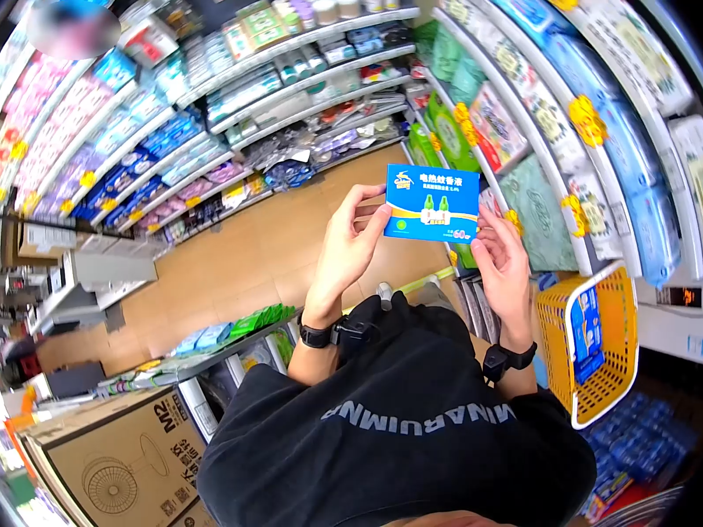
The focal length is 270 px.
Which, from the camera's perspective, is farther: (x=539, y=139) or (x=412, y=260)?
(x=412, y=260)

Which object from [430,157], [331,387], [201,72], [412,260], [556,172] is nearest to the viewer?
[331,387]

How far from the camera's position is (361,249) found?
0.32 m

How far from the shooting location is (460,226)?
343mm

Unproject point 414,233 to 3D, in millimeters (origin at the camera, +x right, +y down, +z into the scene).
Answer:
(84, -40, 351)

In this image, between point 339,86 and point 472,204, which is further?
point 339,86

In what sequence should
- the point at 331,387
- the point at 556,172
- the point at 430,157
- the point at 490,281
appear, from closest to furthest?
the point at 490,281 < the point at 331,387 < the point at 556,172 < the point at 430,157

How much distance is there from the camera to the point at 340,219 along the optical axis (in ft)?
1.07

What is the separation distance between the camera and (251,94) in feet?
2.63

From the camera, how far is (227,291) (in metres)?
1.68

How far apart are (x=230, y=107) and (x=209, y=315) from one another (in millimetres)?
1444

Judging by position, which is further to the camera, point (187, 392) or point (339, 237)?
point (187, 392)

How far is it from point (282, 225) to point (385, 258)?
2.143ft

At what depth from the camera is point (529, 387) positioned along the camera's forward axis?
0.35 m

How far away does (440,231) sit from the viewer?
345 millimetres

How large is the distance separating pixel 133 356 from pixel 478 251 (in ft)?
8.63

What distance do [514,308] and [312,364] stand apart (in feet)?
0.97

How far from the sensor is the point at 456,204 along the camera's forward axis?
33.6cm

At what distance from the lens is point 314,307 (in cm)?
33.7

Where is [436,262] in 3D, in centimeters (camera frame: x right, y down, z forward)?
(51.2, -0.8, 159.1)

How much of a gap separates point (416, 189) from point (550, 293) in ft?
1.92

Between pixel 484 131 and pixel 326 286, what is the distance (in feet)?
2.56

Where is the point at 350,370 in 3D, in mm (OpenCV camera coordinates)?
(0, 164, 395)
